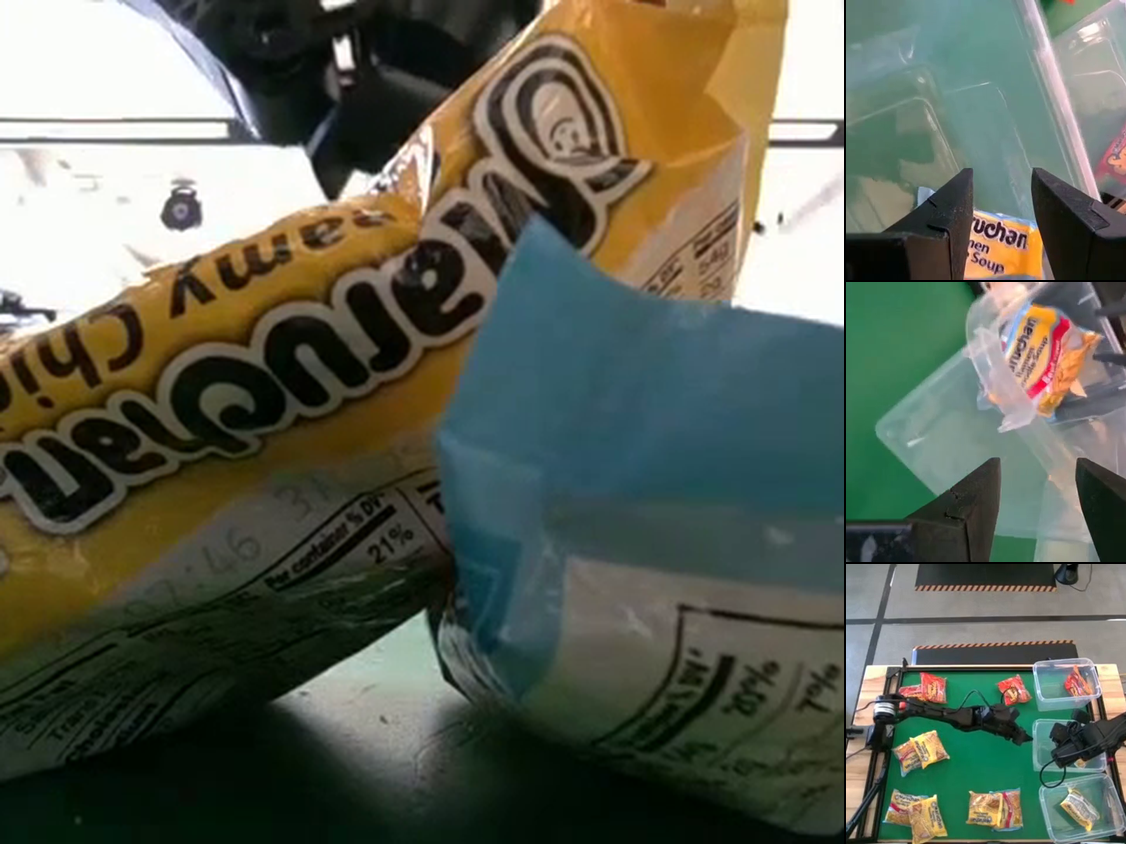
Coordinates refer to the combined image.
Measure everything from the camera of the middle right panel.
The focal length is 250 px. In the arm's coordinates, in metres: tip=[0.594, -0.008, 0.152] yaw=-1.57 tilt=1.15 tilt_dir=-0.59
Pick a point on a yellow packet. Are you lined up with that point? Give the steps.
Yellow packet: pixel (1038, 348)
Going straight down, the gripper lands at: (885, 507)
Offset right in the picture ≈ 0.085 m
Offset up in the picture ≈ 0.175 m
Picture right, in the arm's axes = (cos(yaw), sin(yaw)) = (cos(-1.57), sin(-1.57)) = (0.001, -1.000)
Picture up, in the arm's axes = (-sin(yaw), cos(yaw)) = (1.000, 0.001)
Move = offset right · picture right + offset up · picture up = 0.085 · (0.001, -1.000) + 0.175 · (1.000, 0.001) = (0.175, -0.085) m
New position = tip + move = (0.594, -0.008) + (0.175, -0.085) = (0.769, -0.093) m
Length of the move = √(0.175² + (-0.085)²) = 0.195 m
Lined up (within 0.02 m)? 0.195 ≥ 0.02, so no
